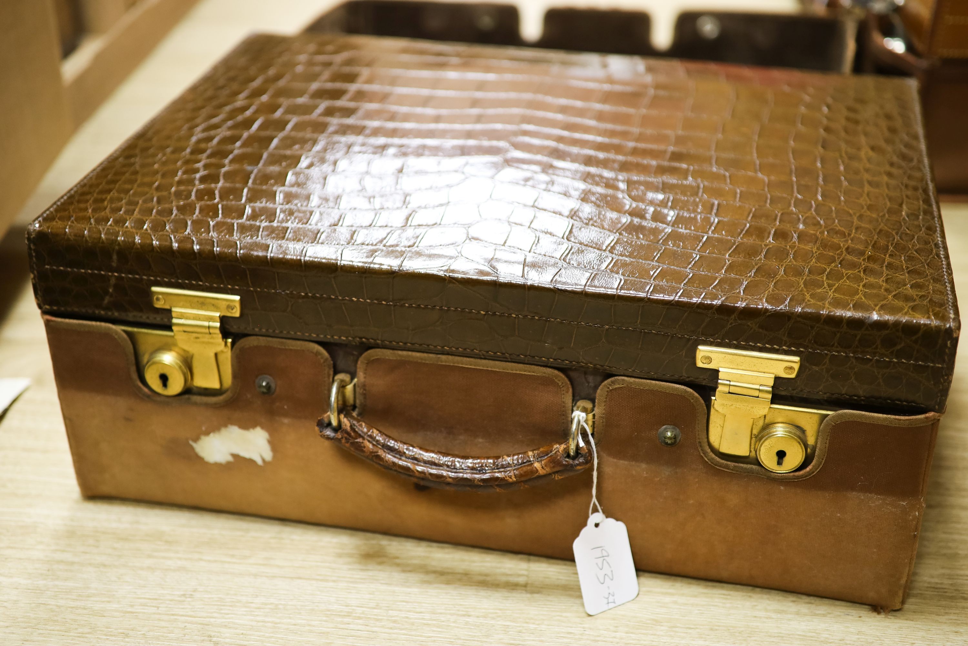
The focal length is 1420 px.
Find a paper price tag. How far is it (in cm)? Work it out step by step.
Pixel: (605, 565)
Endpoints: (600, 513), (609, 608)
Span in pixels = √((609 − 600)² + (608 − 513)²) = 95 px
Physical span ≈ 4.6 cm
Distance = focal length × physical span ÷ span in pixels = 1420 × 4.6 ÷ 95 = 68.8 cm
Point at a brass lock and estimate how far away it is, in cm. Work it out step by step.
Pixel: (757, 410)
Endpoints: (712, 346), (796, 469)
Span in pixels = √((796 − 712)² + (469 − 346)²) = 149 px
Physical span ≈ 6.7 cm
Distance = focal length × physical span ÷ span in pixels = 1420 × 6.7 ÷ 149 = 63.9 cm
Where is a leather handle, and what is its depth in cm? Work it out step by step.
Pixel: (454, 465)
Endpoints: (320, 434), (586, 467)
Span in pixels = √((586 − 320)² + (467 − 434)²) = 268 px
Physical span ≈ 12.4 cm
Distance = focal length × physical span ÷ span in pixels = 1420 × 12.4 ÷ 268 = 65.7 cm
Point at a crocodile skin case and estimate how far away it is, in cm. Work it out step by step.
Pixel: (516, 305)
Endpoints: (35, 265), (956, 339)
Span in pixels = √((956 − 35)² + (339 − 265)²) = 924 px
Physical span ≈ 44.1 cm
Distance = focal length × physical span ÷ span in pixels = 1420 × 44.1 ÷ 924 = 67.8 cm
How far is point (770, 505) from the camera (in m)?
0.657
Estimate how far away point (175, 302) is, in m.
0.670
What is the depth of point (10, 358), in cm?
84.4
